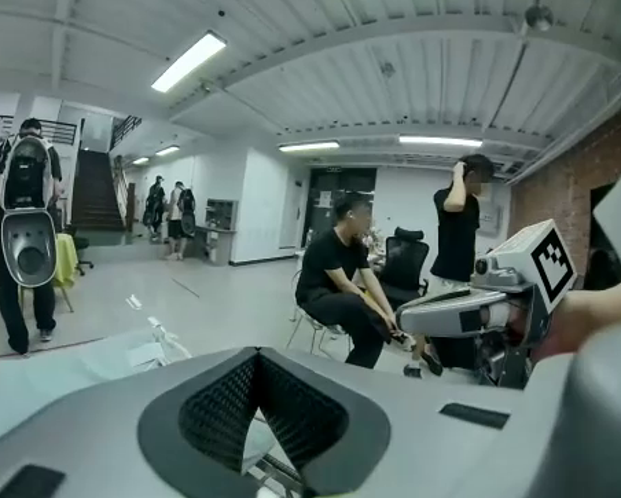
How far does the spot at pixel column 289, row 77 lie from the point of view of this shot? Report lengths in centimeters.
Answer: Depth: 217.5 centimeters.
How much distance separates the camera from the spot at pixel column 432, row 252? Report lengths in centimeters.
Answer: About 444.3 centimeters from the camera.
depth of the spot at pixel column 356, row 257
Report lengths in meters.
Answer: The spot at pixel column 356, row 257 sits about 1.424 meters away.
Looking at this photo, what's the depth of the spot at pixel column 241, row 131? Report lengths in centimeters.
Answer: Roughly 370.5 centimeters from the viewpoint.
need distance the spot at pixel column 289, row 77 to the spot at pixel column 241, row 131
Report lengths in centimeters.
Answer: Just about 193.8 centimeters.
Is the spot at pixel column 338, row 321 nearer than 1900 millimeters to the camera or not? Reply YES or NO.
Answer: YES
